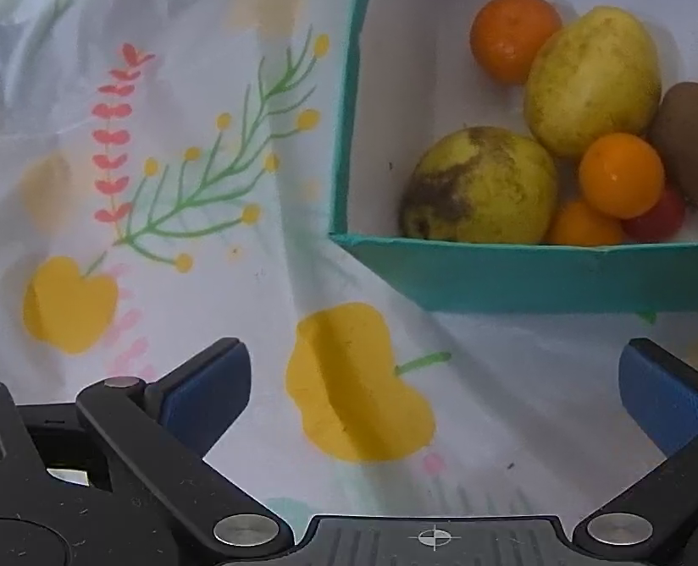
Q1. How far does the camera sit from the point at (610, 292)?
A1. 20.8 cm.

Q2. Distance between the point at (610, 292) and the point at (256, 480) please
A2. 18.5 cm.

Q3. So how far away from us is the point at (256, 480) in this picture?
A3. 29.4 cm.

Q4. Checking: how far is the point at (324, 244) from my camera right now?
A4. 30.8 cm.

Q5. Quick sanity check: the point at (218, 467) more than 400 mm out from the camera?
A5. No.

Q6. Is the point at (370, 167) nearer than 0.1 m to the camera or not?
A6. No.

